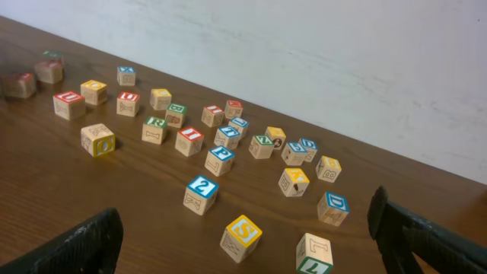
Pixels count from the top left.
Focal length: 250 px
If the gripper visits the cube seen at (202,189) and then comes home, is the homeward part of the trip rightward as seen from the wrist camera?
Yes.
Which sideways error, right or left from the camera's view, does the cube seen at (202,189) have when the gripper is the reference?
Left.
